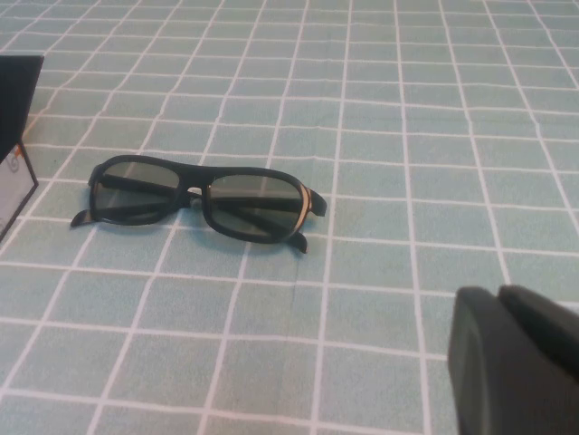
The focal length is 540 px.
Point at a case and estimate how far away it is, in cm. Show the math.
Position in the image: (16, 109)
Edge pixels: (22, 55), (22, 209)
Size in the image = 209 - 55 = 154 px
True size: about 9.8 cm
Distance = focal length * true size / size in the image = 540 * 9.8 / 154 = 34.4 cm
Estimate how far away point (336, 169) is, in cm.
37.5
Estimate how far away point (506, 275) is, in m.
0.30
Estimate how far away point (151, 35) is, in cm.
55.9
